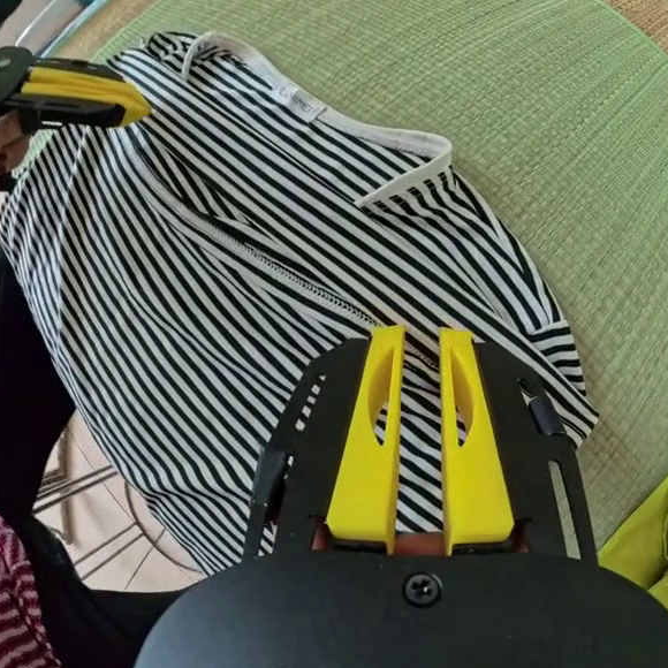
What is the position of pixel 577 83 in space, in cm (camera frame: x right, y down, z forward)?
(19.5, -22.9, 17.5)

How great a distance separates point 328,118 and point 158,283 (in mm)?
169

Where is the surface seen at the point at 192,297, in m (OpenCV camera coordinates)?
(-0.096, -0.024, 0.213)

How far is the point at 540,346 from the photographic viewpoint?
164 mm

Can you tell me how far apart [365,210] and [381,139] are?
0.059 m

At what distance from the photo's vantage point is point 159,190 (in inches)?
8.70

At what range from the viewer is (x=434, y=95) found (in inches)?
7.90

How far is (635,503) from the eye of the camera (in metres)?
0.148

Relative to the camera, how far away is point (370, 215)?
196 mm

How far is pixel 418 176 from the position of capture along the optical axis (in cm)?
18.1

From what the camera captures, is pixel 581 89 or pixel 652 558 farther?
pixel 581 89

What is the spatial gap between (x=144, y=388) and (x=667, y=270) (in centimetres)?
40.2

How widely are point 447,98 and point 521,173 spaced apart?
0.084 metres

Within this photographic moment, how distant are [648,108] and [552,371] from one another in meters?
0.291

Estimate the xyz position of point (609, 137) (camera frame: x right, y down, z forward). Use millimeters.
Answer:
(215, -170, 169)

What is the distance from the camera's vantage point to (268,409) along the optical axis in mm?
196

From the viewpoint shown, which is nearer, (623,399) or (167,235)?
(623,399)

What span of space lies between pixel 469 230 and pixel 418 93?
126mm

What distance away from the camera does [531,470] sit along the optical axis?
6.0 centimetres

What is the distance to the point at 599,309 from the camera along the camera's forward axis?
0.551 ft
